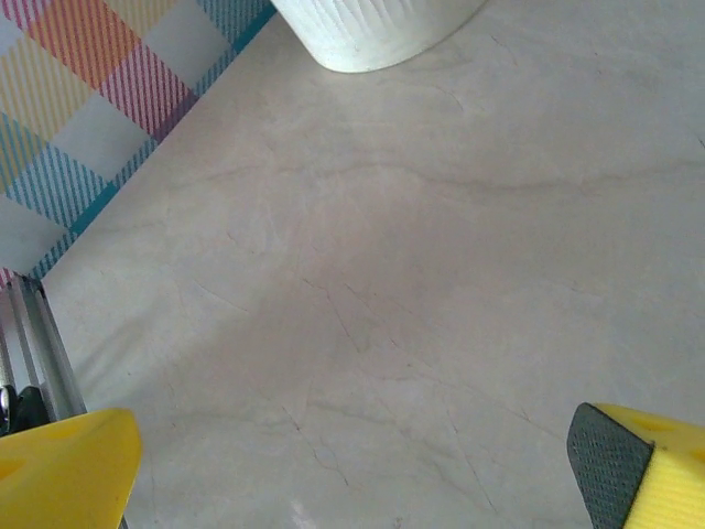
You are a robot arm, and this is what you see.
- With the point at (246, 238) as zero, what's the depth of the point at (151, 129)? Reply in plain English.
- From the camera, the point at (151, 129) is more distant than the point at (246, 238) by 20.6 cm.
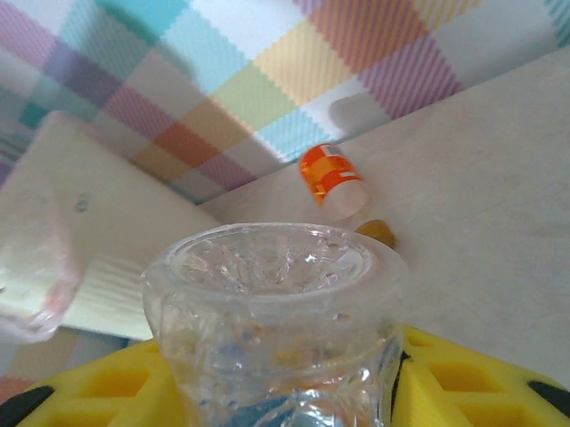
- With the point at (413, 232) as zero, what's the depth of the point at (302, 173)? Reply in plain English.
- From the camera, the point at (302, 173) is more distant than the point at (413, 232) by 8.4 cm.
